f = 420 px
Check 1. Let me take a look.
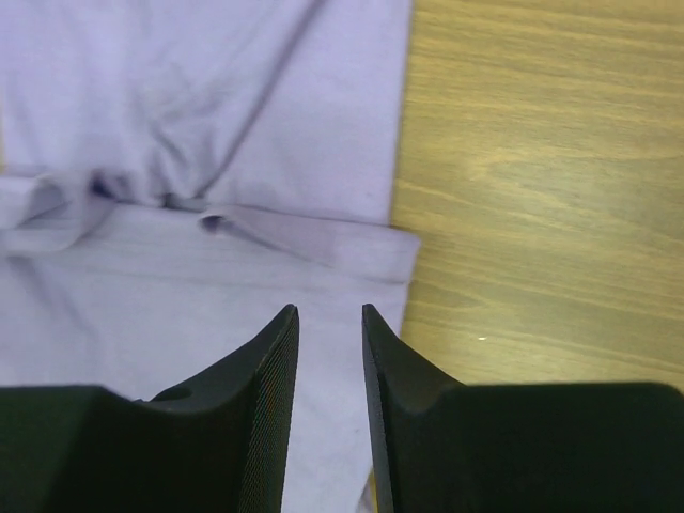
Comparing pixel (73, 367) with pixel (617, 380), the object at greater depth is pixel (73, 367).
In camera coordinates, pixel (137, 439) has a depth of 4 cm.
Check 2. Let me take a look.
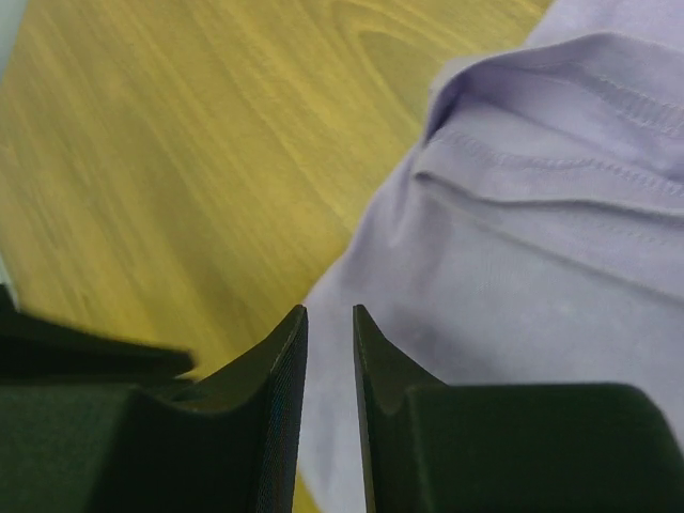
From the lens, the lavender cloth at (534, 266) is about 14 cm away.
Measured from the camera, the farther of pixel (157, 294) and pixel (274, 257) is pixel (157, 294).
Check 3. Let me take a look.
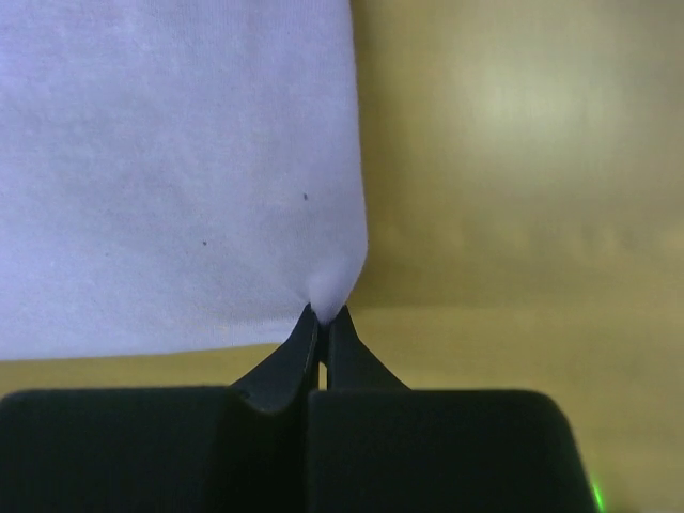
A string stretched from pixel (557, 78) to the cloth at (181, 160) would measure 10 cm.
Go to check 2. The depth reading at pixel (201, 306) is 25 cm.
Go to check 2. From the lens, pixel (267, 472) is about 8 cm away.
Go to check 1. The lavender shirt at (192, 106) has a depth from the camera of 23 cm.
